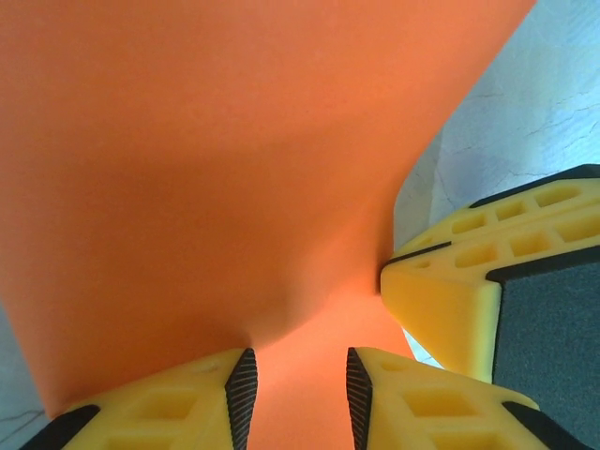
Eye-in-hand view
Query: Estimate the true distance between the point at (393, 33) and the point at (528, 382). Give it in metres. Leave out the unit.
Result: 0.089
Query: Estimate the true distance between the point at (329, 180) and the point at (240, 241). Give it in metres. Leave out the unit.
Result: 0.026
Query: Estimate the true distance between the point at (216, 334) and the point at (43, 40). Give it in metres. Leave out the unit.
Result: 0.063
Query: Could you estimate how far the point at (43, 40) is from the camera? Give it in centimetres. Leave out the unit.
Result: 4.9
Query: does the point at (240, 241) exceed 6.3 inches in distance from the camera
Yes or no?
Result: No.
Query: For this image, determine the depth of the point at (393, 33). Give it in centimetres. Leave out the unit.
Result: 8.7
